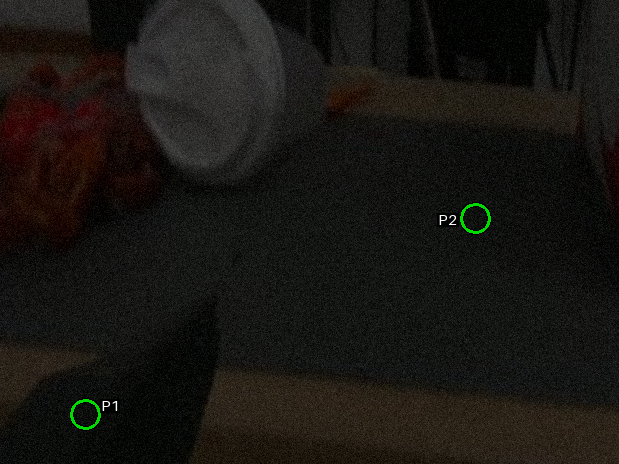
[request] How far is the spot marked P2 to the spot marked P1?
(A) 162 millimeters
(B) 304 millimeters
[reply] B
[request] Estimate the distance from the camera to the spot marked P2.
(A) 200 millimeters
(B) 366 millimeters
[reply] B
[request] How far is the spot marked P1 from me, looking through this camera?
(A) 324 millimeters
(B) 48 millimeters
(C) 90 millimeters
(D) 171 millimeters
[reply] C
